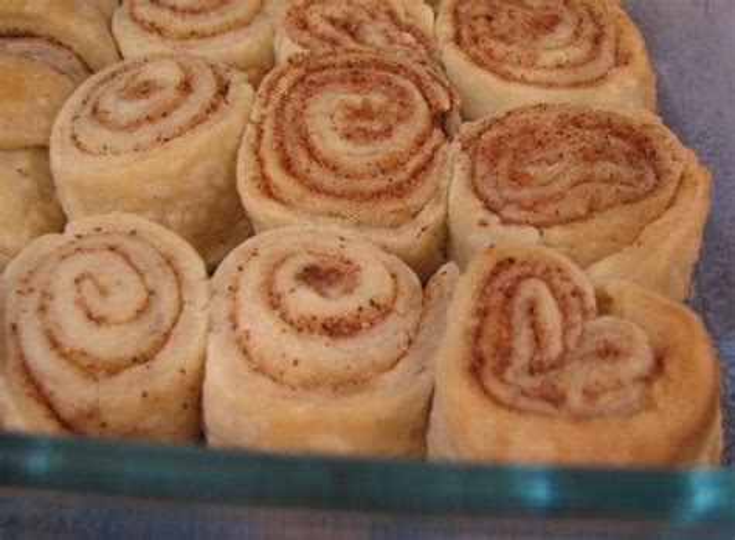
Comparing how far the spot at (45, 48) and the spot at (78, 353) are from the camera, the farther is the spot at (45, 48).
The camera's distance to the spot at (24, 227) is greater than its distance to the spot at (447, 438) by 6.8 cm.
The range from the camera to the cinnamon roll near (571, 371) is 41.6 cm.
The distance from the spot at (447, 438) to the cinnamon roll near (571, 371) is 3.3 cm.
